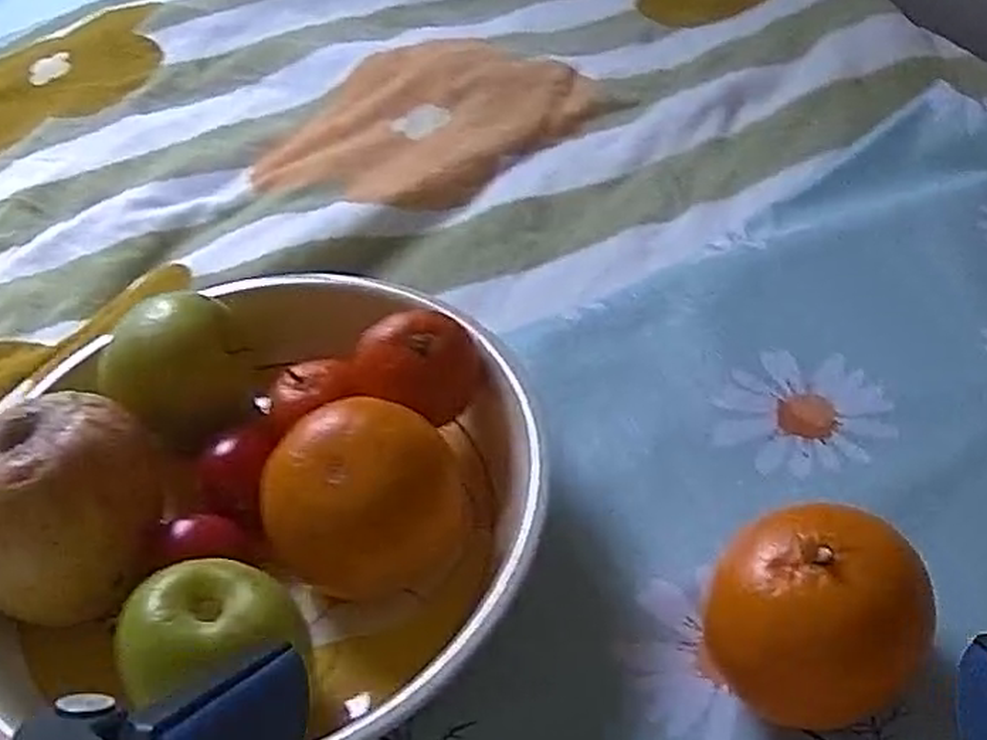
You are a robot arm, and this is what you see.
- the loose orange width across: 6 cm
